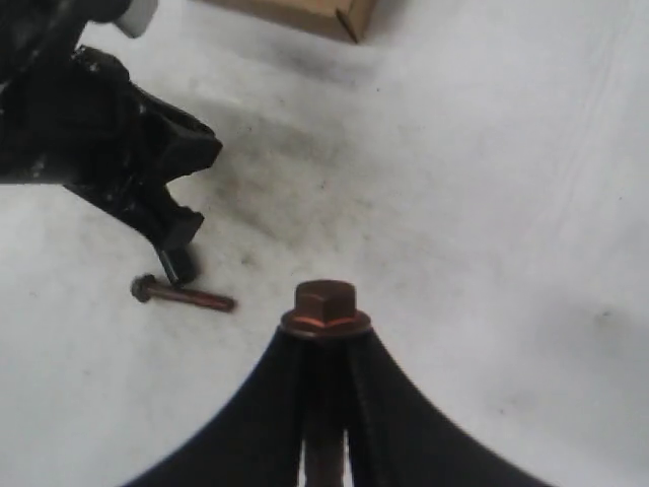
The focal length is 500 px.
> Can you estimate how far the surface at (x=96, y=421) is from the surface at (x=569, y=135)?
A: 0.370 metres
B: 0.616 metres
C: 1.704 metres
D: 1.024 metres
A
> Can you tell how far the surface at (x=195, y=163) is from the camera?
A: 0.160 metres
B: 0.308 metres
B
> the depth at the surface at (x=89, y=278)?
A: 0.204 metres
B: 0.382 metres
B
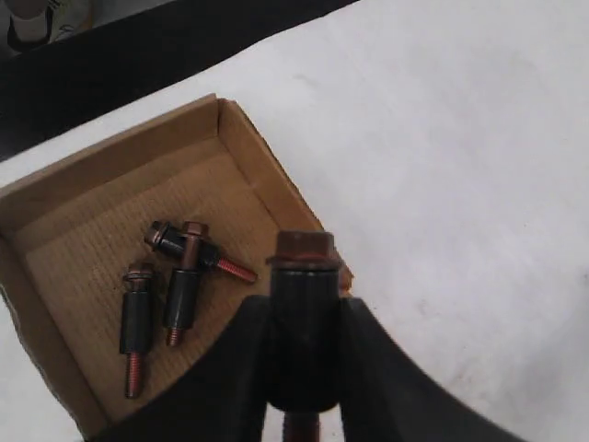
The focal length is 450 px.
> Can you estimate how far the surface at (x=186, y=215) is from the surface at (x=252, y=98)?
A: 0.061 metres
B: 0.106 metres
B
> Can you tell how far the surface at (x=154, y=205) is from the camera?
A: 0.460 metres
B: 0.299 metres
B
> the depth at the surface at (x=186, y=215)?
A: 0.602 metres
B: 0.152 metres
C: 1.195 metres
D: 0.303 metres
D
